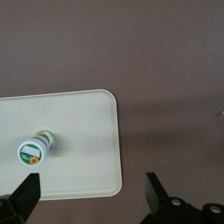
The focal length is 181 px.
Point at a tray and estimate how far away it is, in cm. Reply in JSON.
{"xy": [84, 117], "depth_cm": 42.3}
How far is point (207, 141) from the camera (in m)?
0.431
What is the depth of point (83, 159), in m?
0.443
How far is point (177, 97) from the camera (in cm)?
41.3
